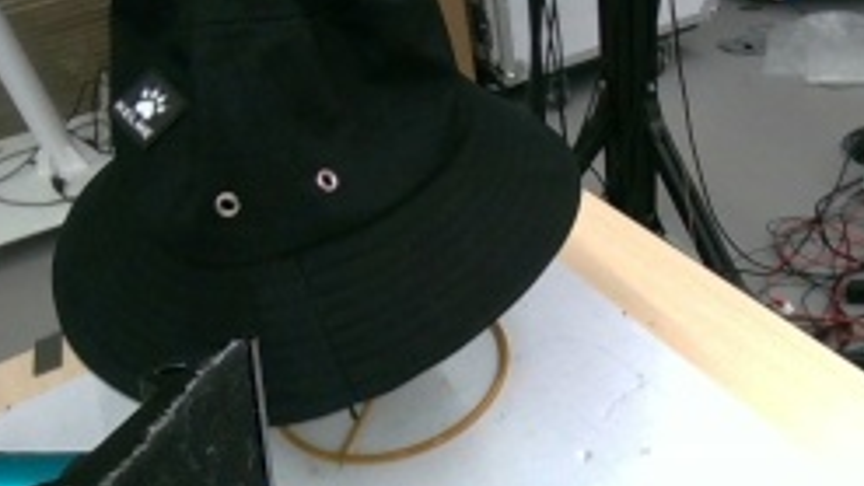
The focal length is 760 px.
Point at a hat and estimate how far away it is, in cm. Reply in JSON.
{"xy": [302, 190], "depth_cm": 29.3}
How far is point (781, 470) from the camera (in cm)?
40.5
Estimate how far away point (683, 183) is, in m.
1.435
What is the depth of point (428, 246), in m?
0.324
